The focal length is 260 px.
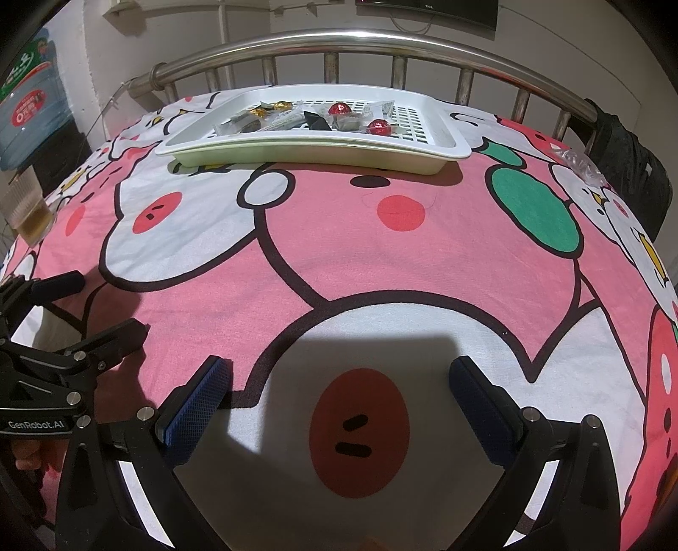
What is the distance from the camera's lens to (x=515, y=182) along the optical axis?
21.7cm

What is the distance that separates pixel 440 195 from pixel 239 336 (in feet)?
0.589

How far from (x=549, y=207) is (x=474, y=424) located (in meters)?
0.243

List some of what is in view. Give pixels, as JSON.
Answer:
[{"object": "white tray", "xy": [448, 143]}, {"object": "snacks", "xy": [321, 116]}]

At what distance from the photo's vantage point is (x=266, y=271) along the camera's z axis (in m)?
0.146

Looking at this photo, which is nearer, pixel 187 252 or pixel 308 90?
pixel 187 252

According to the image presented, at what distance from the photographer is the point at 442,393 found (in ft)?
0.340

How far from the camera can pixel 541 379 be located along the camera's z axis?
0.102m

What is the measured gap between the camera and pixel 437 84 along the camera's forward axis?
15.49 inches

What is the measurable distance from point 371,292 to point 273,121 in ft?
0.753

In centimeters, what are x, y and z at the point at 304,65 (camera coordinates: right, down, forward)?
(-6.6, -45.2, 39.8)

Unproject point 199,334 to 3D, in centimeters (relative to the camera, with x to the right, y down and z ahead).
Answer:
(-7.1, 2.7, 12.1)

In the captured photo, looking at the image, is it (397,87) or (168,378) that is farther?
(397,87)

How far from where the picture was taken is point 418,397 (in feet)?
0.339

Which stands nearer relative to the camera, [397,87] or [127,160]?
[127,160]

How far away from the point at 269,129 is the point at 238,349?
224 mm

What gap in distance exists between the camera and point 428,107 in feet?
0.928

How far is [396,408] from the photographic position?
0.101 m
